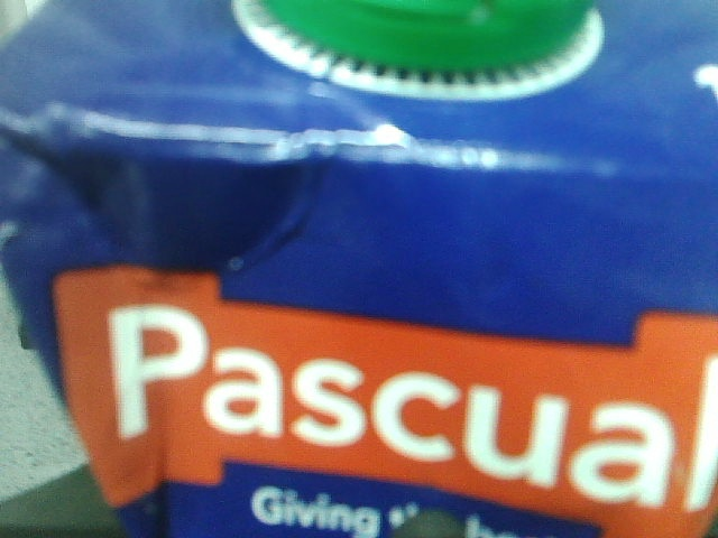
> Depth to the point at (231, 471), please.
6cm
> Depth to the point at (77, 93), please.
5cm
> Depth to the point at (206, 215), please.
5cm
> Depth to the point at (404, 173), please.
5cm
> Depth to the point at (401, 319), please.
5cm
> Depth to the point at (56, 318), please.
5cm
